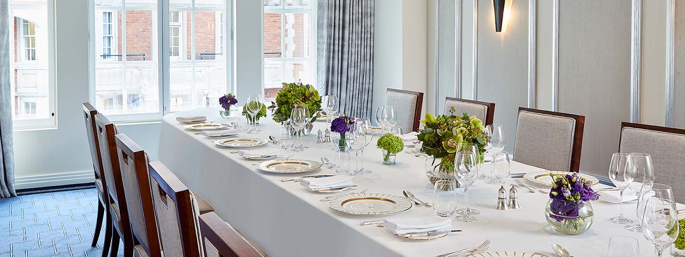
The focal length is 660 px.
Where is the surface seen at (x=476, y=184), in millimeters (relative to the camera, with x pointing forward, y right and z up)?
(2588, 524, -218)

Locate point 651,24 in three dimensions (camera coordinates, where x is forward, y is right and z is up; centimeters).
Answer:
(443, 207, 70)

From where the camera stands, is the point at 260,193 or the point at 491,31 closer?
the point at 260,193

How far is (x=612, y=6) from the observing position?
471cm

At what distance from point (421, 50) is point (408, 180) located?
13.8 feet

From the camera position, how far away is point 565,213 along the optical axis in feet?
6.15

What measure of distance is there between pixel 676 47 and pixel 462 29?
2239mm

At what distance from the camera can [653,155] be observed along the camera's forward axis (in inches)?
112

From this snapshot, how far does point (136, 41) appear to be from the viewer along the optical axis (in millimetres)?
6193

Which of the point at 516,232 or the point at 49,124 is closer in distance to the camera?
the point at 516,232

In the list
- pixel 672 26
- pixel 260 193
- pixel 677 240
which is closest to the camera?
pixel 677 240

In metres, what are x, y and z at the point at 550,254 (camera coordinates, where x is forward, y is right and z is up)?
(1.70, 0.53, -0.32)

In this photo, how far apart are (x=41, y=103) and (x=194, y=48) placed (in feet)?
4.87

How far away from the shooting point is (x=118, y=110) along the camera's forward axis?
6.24 m

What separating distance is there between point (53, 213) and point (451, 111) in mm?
3742

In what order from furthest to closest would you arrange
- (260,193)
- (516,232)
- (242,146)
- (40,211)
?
(40,211) > (242,146) > (260,193) > (516,232)

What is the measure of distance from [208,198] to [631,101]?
2988mm

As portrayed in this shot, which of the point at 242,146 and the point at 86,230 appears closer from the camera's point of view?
the point at 242,146

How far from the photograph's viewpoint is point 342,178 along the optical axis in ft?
8.53

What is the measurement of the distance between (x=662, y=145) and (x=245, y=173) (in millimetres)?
1804

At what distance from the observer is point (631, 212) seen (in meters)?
2.13

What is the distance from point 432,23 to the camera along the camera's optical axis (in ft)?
21.8

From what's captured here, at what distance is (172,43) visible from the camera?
20.8ft
